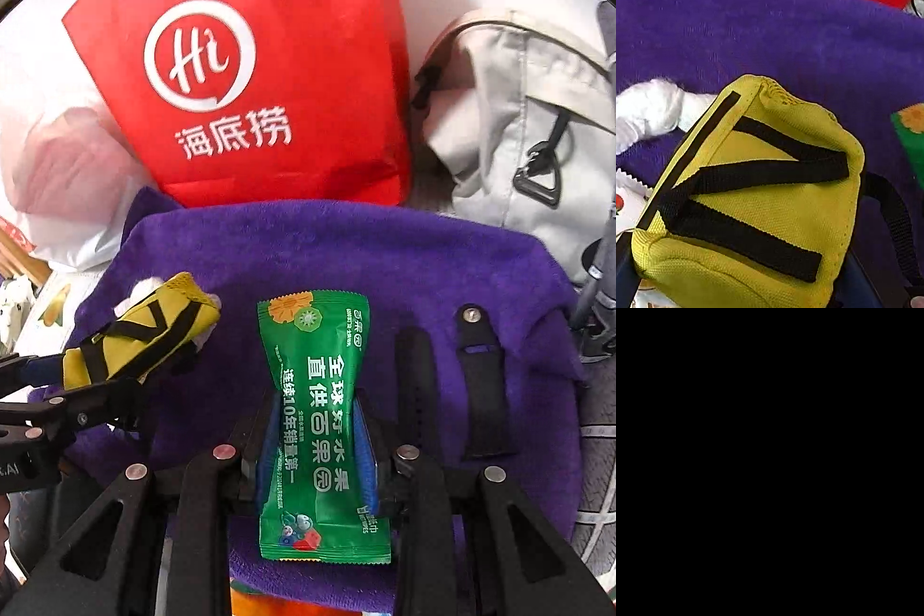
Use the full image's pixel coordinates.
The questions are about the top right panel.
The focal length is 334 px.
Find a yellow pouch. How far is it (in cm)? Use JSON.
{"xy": [752, 226], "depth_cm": 10.5}
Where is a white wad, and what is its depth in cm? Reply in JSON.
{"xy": [651, 112], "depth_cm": 15.1}
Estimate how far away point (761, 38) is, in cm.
18.5
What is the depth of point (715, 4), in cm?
17.4
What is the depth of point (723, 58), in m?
0.18
